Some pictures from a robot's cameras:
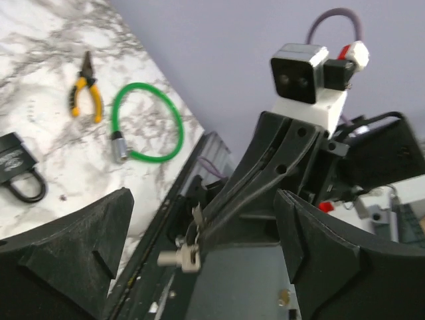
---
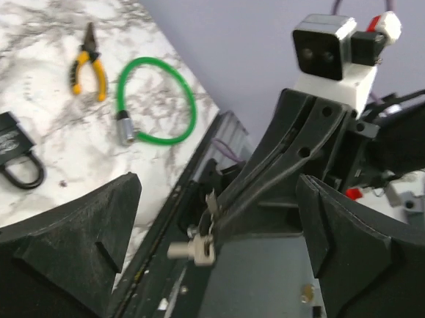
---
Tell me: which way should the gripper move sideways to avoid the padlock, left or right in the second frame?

right

